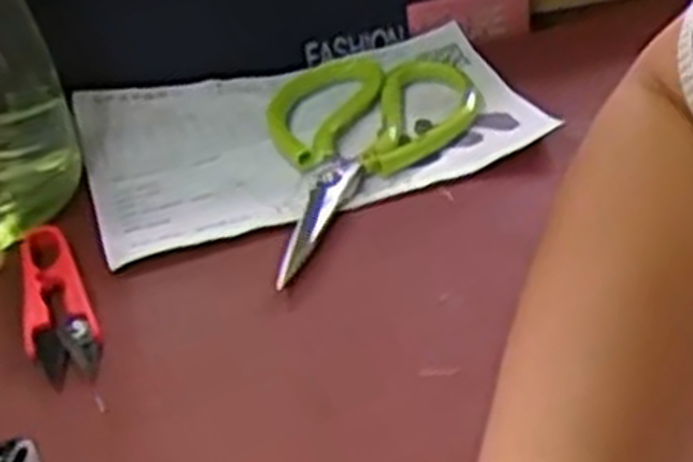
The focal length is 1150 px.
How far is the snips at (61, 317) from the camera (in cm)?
45.5
